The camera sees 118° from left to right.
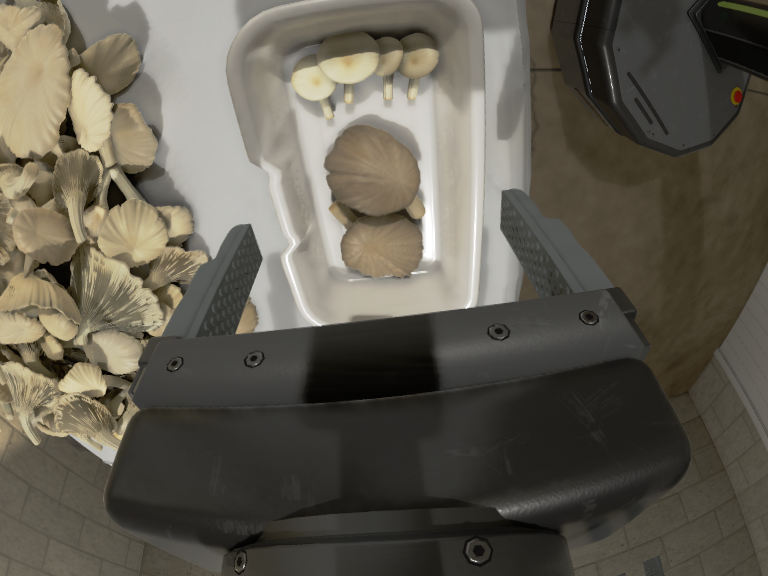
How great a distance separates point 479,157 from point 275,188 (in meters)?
0.090

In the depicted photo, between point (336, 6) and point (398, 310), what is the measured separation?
0.163m

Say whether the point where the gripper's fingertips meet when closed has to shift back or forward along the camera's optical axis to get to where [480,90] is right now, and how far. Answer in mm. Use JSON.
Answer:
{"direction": "back", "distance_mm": 30}

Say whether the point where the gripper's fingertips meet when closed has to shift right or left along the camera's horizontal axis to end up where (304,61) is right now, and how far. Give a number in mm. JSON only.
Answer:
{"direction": "left", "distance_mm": 32}

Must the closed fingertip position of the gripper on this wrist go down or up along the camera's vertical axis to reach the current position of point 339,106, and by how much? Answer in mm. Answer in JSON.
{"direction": "up", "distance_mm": 59}

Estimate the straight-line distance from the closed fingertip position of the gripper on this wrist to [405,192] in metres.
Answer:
0.024

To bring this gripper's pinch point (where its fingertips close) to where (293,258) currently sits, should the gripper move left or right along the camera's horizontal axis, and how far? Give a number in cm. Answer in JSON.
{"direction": "left", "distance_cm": 4.3}

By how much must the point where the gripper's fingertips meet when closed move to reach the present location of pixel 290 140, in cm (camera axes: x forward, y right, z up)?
(0.3, -4.1, 4.2)

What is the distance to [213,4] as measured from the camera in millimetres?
125

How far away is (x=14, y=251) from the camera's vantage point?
14.2cm

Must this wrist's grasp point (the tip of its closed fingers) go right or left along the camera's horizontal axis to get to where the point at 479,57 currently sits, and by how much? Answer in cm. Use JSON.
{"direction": "right", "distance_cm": 4.0}

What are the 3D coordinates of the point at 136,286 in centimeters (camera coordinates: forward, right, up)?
(18.8, -14.7, 0.1)

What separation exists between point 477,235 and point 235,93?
128 mm

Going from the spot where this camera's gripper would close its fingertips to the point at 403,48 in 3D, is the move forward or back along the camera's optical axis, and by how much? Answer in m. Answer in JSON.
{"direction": "back", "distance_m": 0.022}

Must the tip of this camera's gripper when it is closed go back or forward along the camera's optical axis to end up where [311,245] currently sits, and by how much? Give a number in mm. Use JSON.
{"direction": "forward", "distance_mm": 38}

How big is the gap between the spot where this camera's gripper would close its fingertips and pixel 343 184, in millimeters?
27

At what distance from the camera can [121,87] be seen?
140 millimetres

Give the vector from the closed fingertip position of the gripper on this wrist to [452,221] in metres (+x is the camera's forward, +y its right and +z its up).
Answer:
(0.030, 0.039, 0.007)

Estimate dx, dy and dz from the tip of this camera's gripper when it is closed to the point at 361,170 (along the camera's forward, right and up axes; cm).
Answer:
(0.7, -0.7, 2.7)

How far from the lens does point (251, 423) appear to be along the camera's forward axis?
60mm
